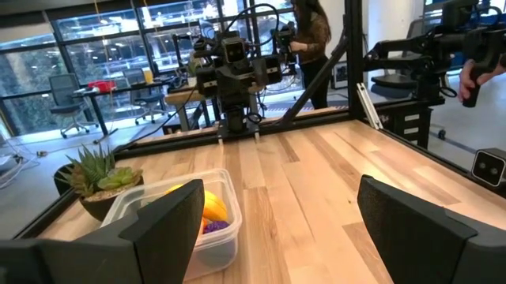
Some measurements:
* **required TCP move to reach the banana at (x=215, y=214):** 6.6 centimeters to the left / 15.6 centimeters down / 20.3 centimeters forward.
